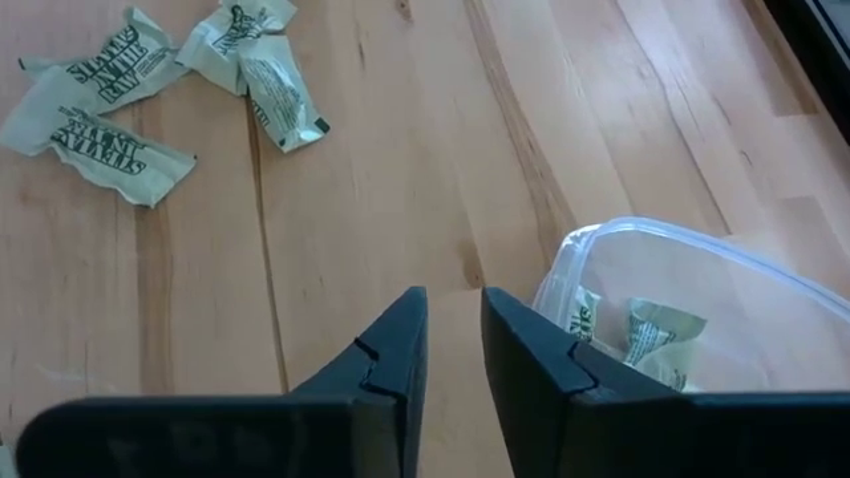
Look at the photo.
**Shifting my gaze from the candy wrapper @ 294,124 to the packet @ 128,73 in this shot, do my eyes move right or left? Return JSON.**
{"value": "left"}

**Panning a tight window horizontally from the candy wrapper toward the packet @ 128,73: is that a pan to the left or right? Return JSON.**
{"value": "left"}

